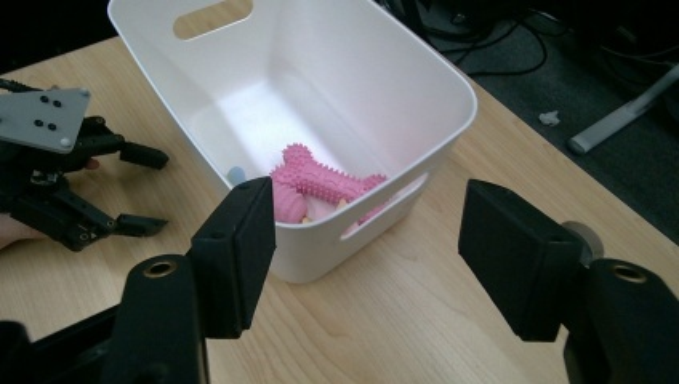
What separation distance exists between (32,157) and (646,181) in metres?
1.650

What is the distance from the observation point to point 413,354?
0.292m

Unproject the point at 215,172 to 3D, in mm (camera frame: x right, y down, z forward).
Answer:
(-74, -12, 209)

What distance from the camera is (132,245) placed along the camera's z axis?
32.2cm

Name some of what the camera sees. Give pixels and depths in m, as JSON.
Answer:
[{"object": "pink spiked toy", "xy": [324, 186], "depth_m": 0.332}]

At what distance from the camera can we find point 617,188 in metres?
1.214

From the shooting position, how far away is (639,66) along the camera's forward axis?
1.549m

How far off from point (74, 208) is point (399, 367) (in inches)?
11.41

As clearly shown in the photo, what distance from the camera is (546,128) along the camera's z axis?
1330mm

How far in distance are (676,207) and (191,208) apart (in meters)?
1.563

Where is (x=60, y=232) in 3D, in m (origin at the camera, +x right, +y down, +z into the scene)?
(-0.211, 0.031, 0.261)

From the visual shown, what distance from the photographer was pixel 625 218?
0.376m

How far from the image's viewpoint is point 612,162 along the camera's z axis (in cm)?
126.8

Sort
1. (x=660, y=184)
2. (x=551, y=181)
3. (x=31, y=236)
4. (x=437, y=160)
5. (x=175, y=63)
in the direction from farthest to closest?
1. (x=660, y=184)
2. (x=551, y=181)
3. (x=175, y=63)
4. (x=31, y=236)
5. (x=437, y=160)

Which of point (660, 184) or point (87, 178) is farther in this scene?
point (660, 184)

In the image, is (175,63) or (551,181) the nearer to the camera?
(175,63)

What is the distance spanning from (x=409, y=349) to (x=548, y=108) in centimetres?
142.0

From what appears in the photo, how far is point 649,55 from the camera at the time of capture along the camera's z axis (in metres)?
1.459
